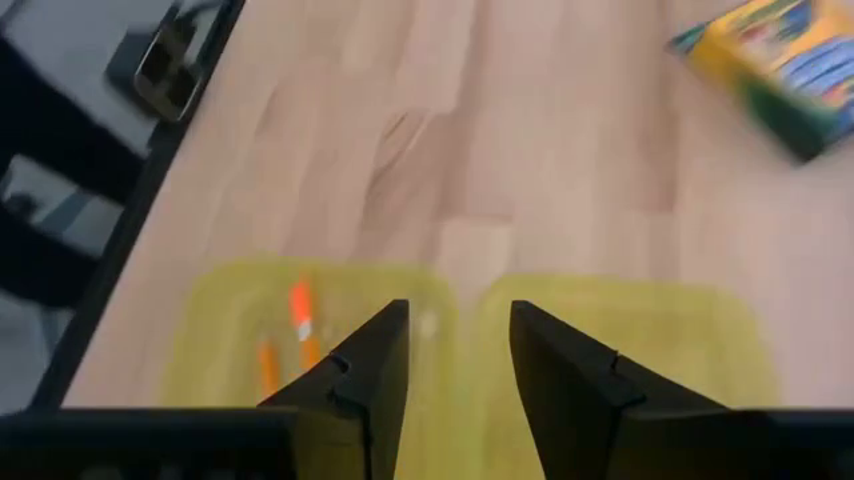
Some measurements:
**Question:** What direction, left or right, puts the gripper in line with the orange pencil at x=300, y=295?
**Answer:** In this image, the orange pencil at x=300, y=295 sits on the gripper's left.

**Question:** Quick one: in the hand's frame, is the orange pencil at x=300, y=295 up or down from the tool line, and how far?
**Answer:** The TCP, moving up or down in gripper coordinates to center on the orange pencil at x=300, y=295, needs to go 0.062 m down.

